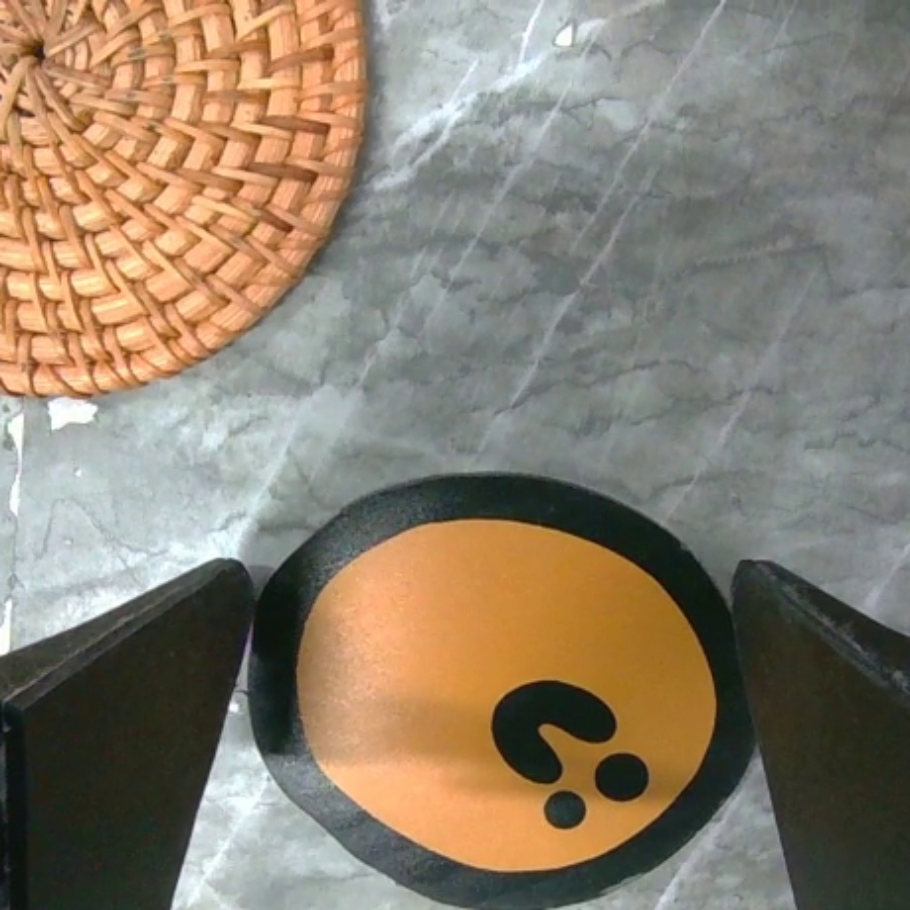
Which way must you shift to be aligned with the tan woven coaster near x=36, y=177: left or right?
Left.
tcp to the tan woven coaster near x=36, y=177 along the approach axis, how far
4.3 centimeters.
